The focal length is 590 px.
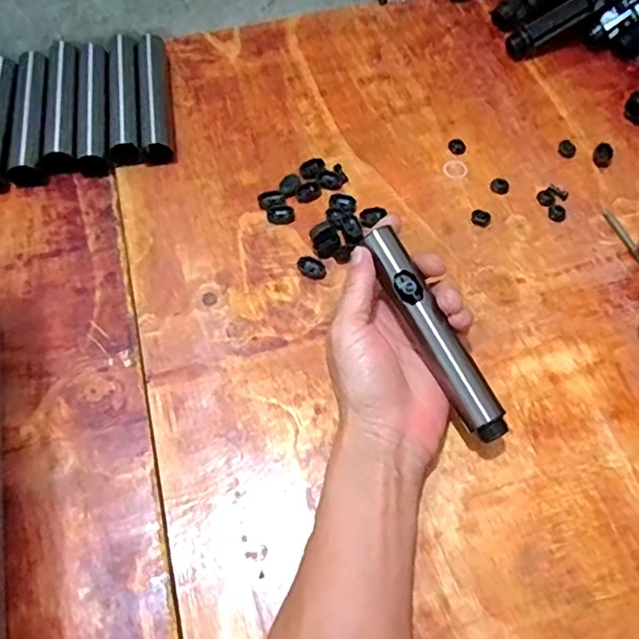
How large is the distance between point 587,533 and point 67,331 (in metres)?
0.377

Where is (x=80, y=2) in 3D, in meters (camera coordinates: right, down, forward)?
(-0.214, -0.283, 0.531)

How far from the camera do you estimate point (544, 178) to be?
49.7 centimetres

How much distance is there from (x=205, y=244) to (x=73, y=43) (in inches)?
9.98

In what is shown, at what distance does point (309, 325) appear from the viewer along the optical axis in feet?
1.431

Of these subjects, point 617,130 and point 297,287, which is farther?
point 617,130

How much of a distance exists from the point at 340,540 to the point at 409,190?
290 millimetres

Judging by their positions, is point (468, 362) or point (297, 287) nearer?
point (468, 362)

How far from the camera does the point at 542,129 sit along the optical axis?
521mm

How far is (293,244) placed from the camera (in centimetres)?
46.7

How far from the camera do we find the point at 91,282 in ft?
1.489

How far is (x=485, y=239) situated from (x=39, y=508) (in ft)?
1.220

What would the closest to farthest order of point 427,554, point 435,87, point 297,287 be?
point 427,554 → point 297,287 → point 435,87

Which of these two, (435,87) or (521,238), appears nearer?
(521,238)

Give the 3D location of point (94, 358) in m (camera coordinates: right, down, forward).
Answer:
(-0.161, 0.028, 0.424)

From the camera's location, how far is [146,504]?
37.9cm

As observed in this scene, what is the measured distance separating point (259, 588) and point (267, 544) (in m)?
0.026

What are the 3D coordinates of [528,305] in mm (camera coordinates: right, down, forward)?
(156, -11, 444)

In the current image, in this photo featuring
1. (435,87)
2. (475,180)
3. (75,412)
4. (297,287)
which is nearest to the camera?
(75,412)

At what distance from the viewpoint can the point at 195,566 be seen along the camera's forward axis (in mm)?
361

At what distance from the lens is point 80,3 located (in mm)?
531

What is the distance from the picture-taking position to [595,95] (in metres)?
0.537

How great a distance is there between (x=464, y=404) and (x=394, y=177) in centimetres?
21.5
